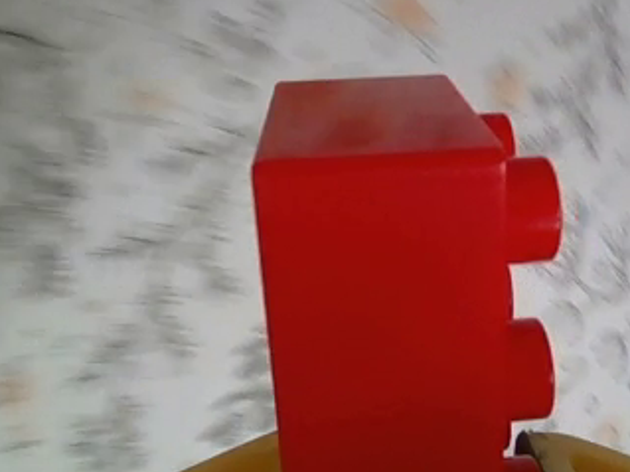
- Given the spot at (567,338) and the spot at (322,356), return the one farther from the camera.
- the spot at (567,338)
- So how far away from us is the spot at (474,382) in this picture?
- 65 mm
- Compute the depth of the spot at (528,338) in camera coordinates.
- 70 mm
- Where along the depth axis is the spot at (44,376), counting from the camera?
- 251 mm
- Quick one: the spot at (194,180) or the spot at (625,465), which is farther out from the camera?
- the spot at (194,180)
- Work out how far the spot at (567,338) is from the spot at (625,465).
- 207 mm
